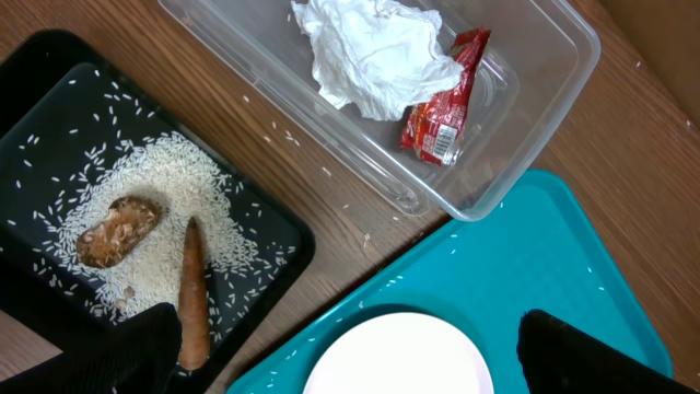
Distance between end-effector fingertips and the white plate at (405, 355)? 276mm
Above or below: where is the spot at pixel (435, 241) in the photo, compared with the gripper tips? above
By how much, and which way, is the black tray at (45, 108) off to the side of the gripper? left: 254mm
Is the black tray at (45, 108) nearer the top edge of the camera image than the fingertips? yes
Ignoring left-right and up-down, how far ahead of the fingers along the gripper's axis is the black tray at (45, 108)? 223mm
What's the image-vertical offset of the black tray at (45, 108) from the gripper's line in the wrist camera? up: 10mm
